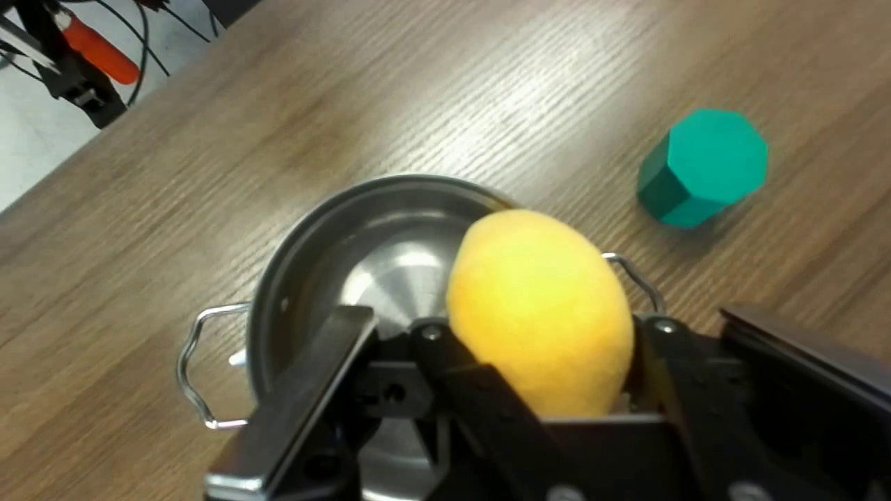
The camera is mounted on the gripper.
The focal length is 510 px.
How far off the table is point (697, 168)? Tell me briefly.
It's 3.7 centimetres up.
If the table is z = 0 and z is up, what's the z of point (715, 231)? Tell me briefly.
Its height is 0.0 centimetres.
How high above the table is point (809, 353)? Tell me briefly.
It's 12.5 centimetres up.
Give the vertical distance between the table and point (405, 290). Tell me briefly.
Its height is 5.5 centimetres.
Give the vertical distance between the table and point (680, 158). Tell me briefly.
It's 3.7 centimetres up.
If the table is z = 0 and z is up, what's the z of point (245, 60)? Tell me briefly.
It's 0.0 centimetres up.
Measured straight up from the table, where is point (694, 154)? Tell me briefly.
It's 3.7 centimetres up.
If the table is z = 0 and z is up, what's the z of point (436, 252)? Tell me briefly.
It's 5.7 centimetres up.
